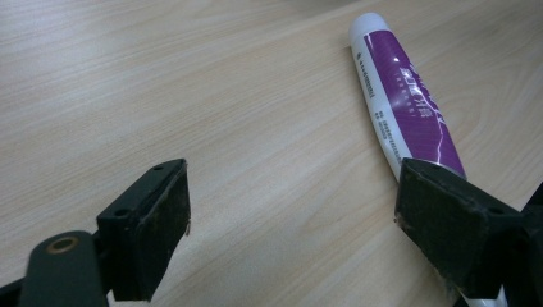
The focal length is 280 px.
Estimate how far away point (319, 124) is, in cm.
17.1
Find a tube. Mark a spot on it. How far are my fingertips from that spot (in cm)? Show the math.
Where the fingertips would meet: pixel (295, 172), depth ≈ 11.4 cm
Tube: pixel (410, 127), depth ≈ 15.3 cm
Ahead = object depth - fingertip depth = 15.3 - 11.4 = 3.9 cm
Right of the fingertips ≈ 6.7 cm
Down from the fingertips ≈ -2.2 cm
Straight-line distance = sqrt(ahead^2 + right^2 + down^2) = sqrt(3.9^2 + 6.7^2 + (-2.2)^2) = 8.1 cm
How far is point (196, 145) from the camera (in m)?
0.15
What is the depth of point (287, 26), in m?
0.23
